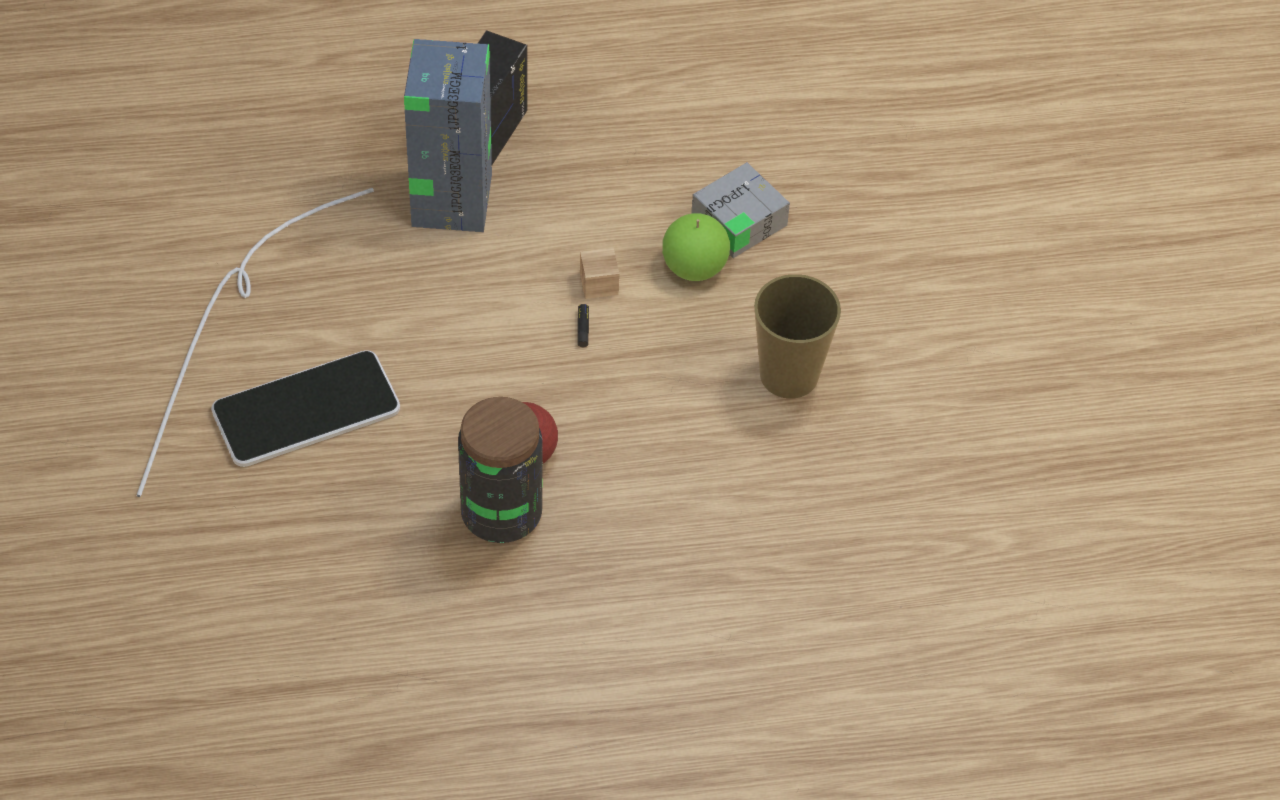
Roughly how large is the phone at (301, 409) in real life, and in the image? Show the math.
True size ~ 15.9 cm
Opposite edges: (222, 436), (388, 380)
Apparent size = sqrt((388 - 222)**2 + (436 - 380)**2) = 175 px
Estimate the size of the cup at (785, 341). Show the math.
True size ~ 11.2 cm
Opposite edges: (769, 391), (808, 276)
Apparent size = sqrt((808 - 769)**2 + (391 - 276)**2) = 121 px
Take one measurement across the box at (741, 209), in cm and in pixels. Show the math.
True size ~ 7.2 cm
Opposite edges: (721, 177), (760, 240)
Apparent size = sqrt((760 - 721)**2 + (240 - 177)**2) = 74 px
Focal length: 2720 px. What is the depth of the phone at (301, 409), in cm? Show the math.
Depth = focal length * true size / apparent size = 2720 * 15.9 / 175 = 247.1 cm
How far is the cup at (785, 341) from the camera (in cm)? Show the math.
Depth = focal length * true size / apparent size = 2720 * 11.2 / 121 = 251.8 cm
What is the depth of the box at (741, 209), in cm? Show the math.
Depth = focal length * true size / apparent size = 2720 * 7.2 / 74 = 264.6 cm
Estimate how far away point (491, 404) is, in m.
2.328
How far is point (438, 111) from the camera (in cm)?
247.2
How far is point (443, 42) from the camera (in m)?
2.500
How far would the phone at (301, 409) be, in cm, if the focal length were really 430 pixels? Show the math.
Depth = focal length * true size / apparent size = 430 * 15.9 / 175 = 39.1 cm
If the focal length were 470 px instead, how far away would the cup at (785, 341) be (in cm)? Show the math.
Depth = focal length * true size / apparent size = 470 * 11.2 / 121 = 43.5 cm
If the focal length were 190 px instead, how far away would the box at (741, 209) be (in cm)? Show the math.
Depth = focal length * true size / apparent size = 190 * 7.2 / 74 = 18.5 cm
